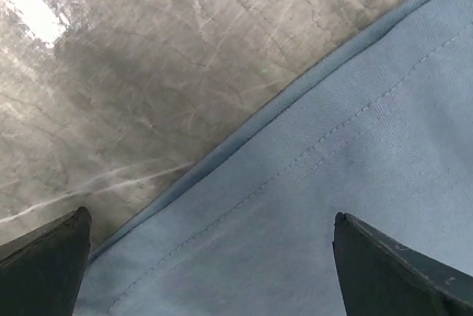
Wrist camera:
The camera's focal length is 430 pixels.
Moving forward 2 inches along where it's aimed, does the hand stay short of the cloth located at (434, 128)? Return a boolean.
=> False
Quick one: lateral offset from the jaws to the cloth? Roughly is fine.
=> Approximately 3 inches to the right.
